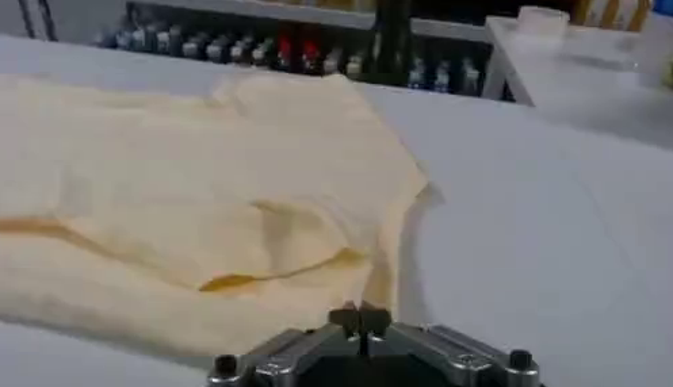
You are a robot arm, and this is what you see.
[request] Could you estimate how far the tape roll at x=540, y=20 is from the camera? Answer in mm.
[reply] About 938 mm from the camera.
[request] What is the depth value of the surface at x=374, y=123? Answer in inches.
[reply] About 18.8 in from the camera.
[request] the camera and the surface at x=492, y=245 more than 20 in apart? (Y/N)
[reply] N.
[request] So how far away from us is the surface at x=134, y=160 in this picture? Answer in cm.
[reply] Approximately 39.3 cm.
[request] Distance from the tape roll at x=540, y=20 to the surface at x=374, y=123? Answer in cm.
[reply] About 66.3 cm, straight-line.
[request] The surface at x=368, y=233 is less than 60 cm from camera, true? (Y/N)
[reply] Y.
